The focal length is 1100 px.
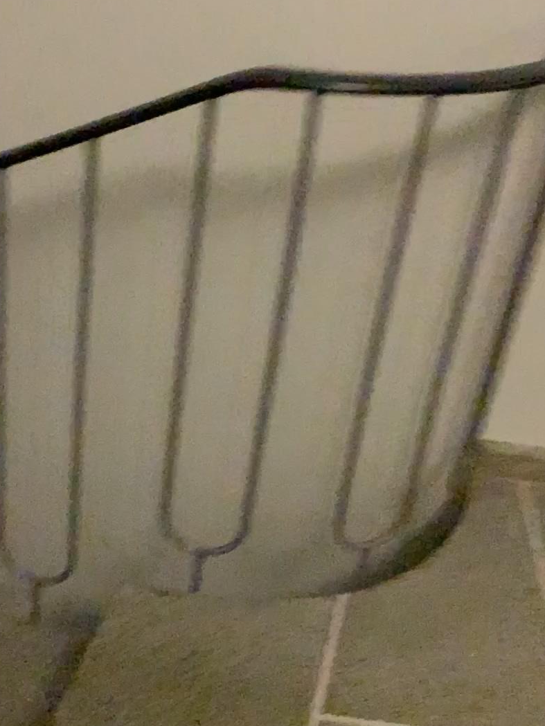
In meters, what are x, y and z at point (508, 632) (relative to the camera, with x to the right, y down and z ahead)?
(0.41, 0.46, 1.91)

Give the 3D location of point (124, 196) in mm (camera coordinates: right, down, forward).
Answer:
(-274, -309, 2036)

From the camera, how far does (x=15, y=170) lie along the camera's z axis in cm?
202

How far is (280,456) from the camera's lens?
7.45 feet

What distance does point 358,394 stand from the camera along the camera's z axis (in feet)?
7.02

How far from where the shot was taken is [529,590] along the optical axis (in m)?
2.01

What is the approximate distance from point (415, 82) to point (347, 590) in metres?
0.89

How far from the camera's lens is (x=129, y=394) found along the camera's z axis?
225cm

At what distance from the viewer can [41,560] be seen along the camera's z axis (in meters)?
2.46

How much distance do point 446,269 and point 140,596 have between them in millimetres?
821

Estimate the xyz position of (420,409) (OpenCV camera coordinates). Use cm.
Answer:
(30, 9, 226)

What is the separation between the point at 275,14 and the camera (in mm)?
1841

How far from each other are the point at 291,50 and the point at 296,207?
30 cm

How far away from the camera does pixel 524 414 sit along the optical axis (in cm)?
226

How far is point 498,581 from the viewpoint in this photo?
2069mm
